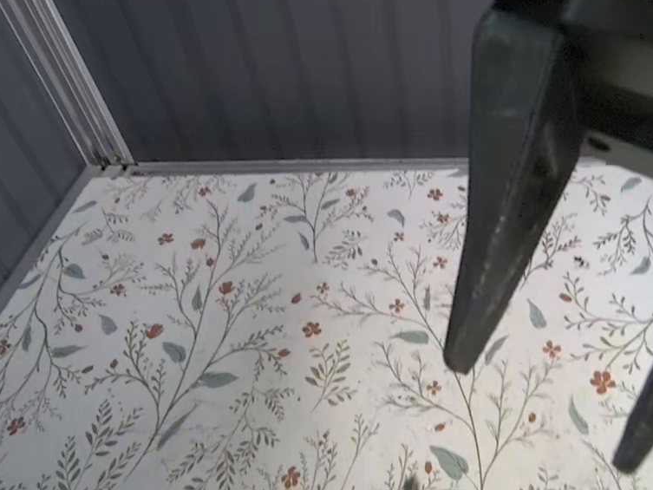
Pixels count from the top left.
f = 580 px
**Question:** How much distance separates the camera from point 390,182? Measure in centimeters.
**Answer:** 64.4 cm.

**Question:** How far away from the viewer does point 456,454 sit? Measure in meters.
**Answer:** 0.425 m.

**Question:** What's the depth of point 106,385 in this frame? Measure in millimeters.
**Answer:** 537 mm.

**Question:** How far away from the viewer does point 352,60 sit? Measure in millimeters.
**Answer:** 656 mm.

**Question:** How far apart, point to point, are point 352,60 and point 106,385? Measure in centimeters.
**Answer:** 39.7 cm.

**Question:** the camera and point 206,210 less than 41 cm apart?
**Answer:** Nope.

